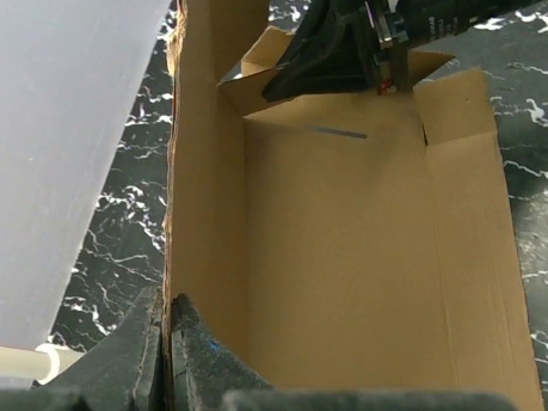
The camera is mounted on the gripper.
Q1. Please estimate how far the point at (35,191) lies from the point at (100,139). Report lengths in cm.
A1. 12.5 cm or so.

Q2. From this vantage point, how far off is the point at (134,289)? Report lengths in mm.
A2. Estimated at 641 mm.

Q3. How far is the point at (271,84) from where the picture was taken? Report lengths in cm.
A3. Roughly 40.6 cm.

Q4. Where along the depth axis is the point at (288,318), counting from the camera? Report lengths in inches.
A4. 15.7 in.

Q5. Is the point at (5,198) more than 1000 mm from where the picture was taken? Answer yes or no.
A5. no

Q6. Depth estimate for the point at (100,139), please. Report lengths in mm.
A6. It's about 718 mm away.

